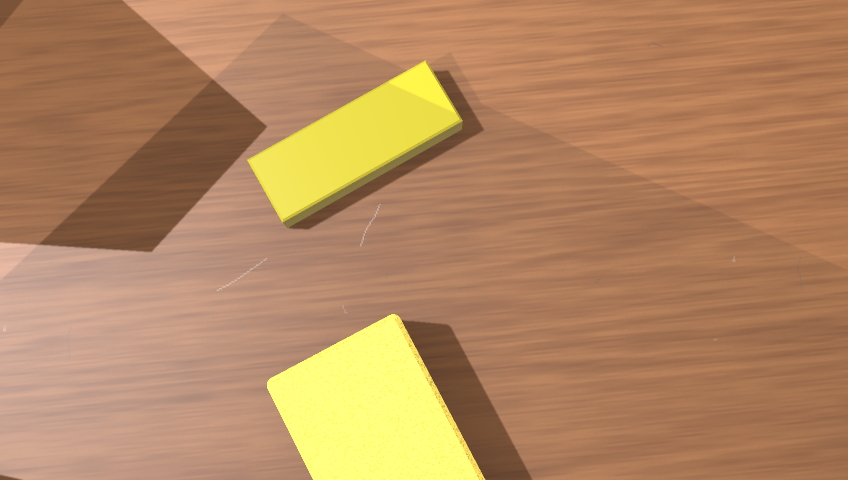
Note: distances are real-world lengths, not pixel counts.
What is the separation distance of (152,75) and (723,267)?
254 millimetres

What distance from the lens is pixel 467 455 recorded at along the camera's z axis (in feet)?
1.184

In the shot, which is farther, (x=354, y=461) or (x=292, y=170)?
(x=292, y=170)

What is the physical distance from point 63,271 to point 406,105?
15.8 centimetres

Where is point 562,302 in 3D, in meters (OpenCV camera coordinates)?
(0.057, 0.026, 0.403)

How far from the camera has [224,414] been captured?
397 millimetres

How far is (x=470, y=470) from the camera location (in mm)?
360

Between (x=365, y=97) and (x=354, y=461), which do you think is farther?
(x=365, y=97)

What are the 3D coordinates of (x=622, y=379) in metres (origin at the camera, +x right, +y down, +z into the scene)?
(0.081, 0.057, 0.398)

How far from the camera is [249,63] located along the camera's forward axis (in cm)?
41.8

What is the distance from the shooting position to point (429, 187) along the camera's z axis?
41.0 centimetres

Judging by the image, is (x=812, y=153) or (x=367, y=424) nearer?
(x=367, y=424)

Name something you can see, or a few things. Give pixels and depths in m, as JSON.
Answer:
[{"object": "block", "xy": [356, 144], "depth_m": 0.396}]

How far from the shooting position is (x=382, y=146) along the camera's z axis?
396 mm

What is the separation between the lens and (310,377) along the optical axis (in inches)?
14.37

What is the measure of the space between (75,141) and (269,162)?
0.088 metres

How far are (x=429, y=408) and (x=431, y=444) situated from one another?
0.013 meters

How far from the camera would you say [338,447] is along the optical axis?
1.185 feet
